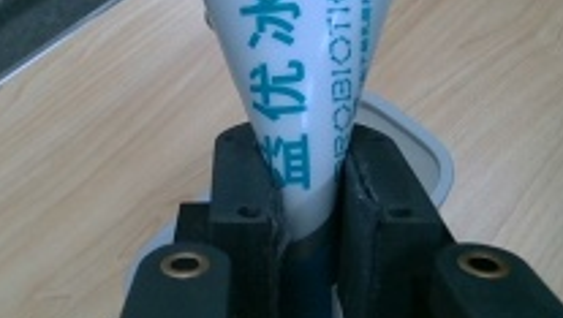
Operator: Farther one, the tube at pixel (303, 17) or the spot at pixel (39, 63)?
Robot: The spot at pixel (39, 63).
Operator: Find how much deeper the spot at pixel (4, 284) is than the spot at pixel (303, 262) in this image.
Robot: 10.6 inches.
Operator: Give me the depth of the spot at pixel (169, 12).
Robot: 19.0 inches.
